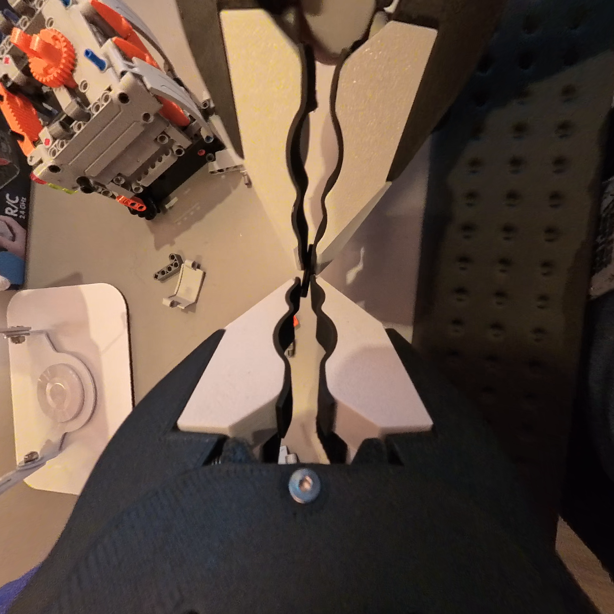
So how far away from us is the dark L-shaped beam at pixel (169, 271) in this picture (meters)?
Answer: 0.246 m
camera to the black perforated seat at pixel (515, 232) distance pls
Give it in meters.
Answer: 0.169 m
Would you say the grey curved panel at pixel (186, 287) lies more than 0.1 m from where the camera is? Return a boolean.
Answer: True
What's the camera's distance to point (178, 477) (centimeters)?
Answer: 5.1 cm
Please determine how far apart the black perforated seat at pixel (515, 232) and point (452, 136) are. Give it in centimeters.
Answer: 7.8 cm
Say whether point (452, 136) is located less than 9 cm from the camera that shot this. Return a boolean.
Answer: False
